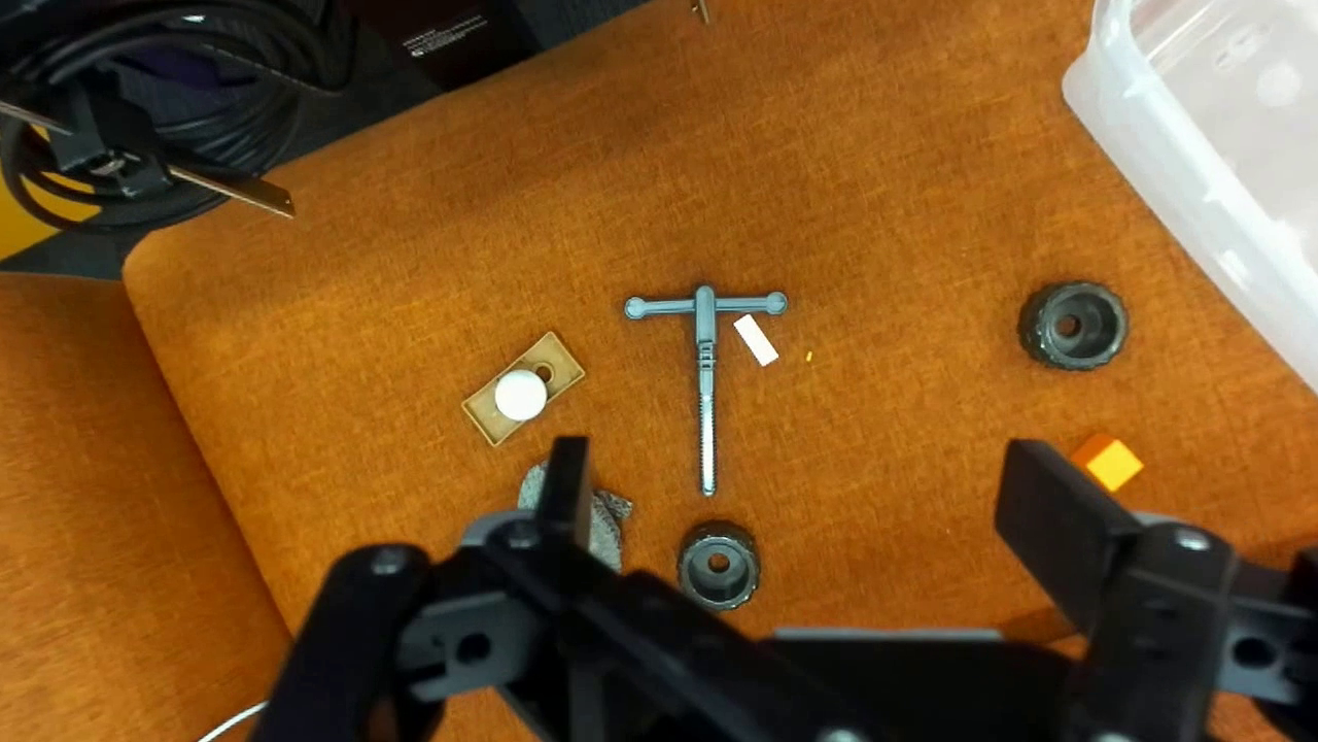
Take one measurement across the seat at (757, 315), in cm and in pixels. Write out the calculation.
Physical size ≈ 79.4 cm
Endpoints: (138, 318), (1237, 314)
Size in pixels = √((1237 - 138)² + (318 - 314)²) = 1099 px
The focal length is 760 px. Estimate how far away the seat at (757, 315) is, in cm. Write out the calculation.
Distance from the camera = focal length × physical size / size in pixels = 760 × 79.4 / 1099 = 54.9 cm
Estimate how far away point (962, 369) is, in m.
0.525
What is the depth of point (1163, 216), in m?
0.485
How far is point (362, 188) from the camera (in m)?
0.562
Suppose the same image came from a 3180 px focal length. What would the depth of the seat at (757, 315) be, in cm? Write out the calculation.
Distance from the camera = focal length × physical size / size in pixels = 3180 × 79.4 / 1099 = 229.7 cm
